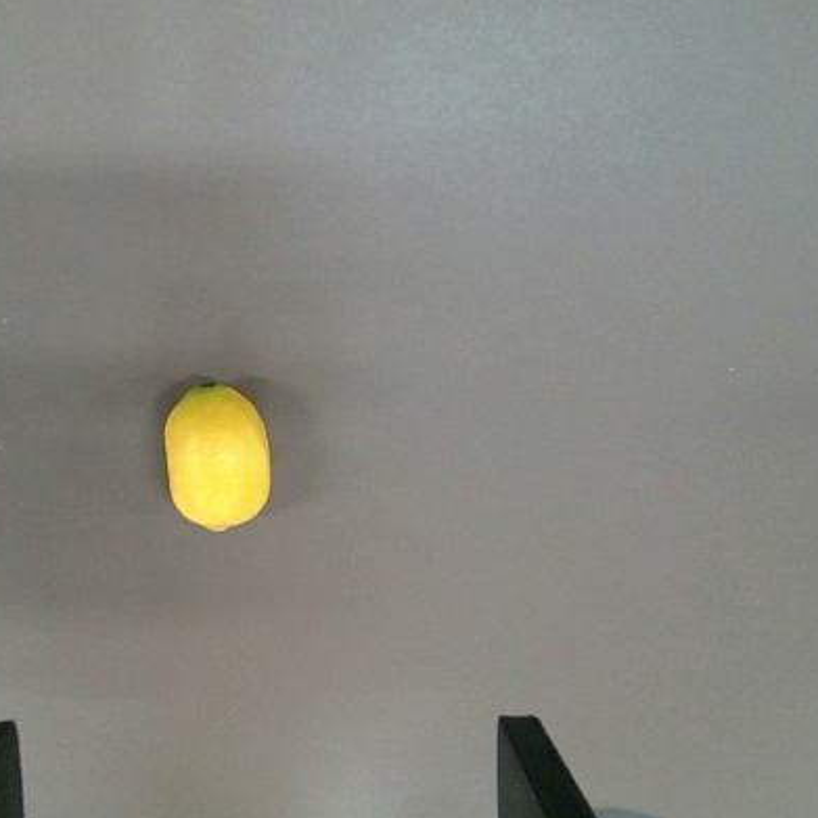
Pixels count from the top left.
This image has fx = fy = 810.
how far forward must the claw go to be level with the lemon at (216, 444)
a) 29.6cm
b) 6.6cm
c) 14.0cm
a) 29.6cm
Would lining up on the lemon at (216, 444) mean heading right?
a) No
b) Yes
a) No
